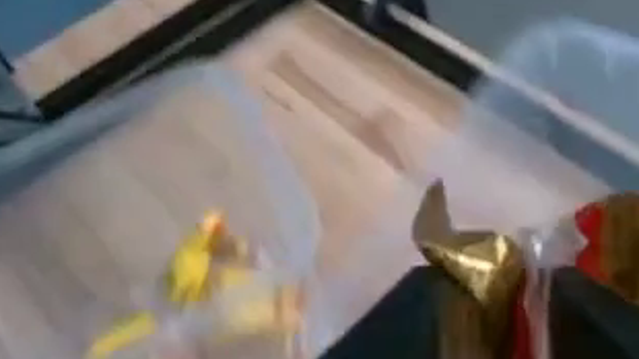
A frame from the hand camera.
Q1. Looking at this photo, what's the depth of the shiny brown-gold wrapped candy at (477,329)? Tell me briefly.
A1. The shiny brown-gold wrapped candy at (477,329) sits 3.9 in from the camera.

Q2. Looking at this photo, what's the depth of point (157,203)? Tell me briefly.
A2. Point (157,203) sits 23.6 in from the camera.

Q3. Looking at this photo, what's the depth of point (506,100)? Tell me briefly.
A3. Point (506,100) sits 15.1 in from the camera.

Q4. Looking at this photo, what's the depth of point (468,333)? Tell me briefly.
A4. Point (468,333) sits 3.9 in from the camera.

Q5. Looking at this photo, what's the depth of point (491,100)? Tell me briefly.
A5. Point (491,100) sits 14.7 in from the camera.

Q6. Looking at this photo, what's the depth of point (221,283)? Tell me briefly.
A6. Point (221,283) sits 20.9 in from the camera.

